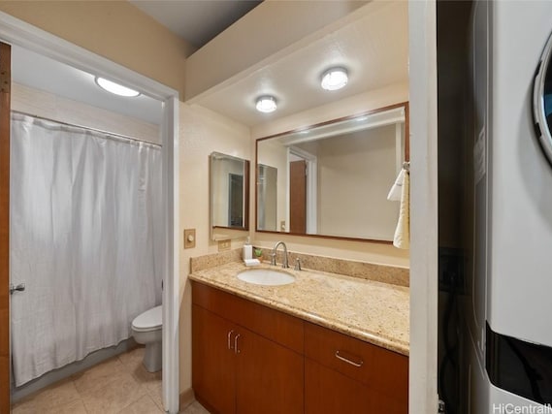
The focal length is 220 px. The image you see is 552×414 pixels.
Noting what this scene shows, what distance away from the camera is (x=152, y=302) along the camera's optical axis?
2.24m

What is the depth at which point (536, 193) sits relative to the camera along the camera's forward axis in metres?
0.38

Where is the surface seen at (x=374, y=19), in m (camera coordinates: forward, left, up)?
(0.92, -0.39, 0.75)

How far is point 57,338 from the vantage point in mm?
1614

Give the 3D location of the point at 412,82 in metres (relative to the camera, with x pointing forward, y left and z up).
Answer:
(0.43, -0.25, 0.23)

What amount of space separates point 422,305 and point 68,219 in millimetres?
2339

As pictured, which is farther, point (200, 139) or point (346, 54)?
point (200, 139)

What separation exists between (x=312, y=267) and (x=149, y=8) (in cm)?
187

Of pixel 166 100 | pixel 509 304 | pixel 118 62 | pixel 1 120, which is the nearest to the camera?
pixel 509 304

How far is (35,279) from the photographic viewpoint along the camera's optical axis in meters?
1.52

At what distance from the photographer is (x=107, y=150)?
193 cm

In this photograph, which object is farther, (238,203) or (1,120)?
(238,203)

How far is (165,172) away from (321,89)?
1.13 metres

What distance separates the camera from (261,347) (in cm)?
111

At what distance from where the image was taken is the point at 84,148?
180 cm

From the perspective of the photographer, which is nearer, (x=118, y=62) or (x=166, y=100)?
(x=118, y=62)

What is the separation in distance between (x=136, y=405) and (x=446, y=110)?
2357 mm

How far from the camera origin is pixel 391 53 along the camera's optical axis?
1112 millimetres

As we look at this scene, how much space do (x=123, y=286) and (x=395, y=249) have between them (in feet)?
7.50

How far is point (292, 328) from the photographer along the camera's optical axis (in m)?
1.00

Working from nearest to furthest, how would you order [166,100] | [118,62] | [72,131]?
1. [118,62]
2. [166,100]
3. [72,131]

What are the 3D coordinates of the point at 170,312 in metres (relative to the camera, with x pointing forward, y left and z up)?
(1.39, 0.68, -0.67)

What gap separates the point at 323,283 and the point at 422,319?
3.09ft
